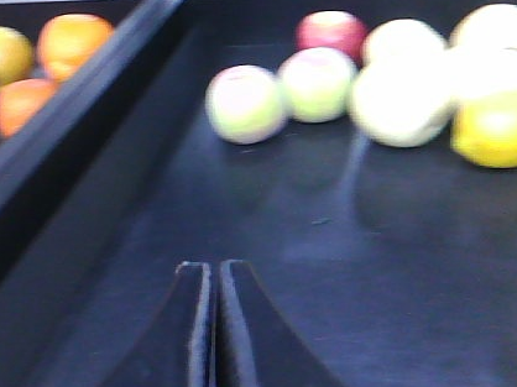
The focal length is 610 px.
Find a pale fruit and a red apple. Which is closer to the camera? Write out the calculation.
Pale fruit: pixel (318, 87), depth ≈ 60.6 cm
Red apple: pixel (330, 32), depth ≈ 67.4 cm
Compare the depths: 60.6 < 67.4
Closer: pale fruit
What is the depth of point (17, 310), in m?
0.450
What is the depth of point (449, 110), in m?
0.566
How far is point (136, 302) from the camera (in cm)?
45.7
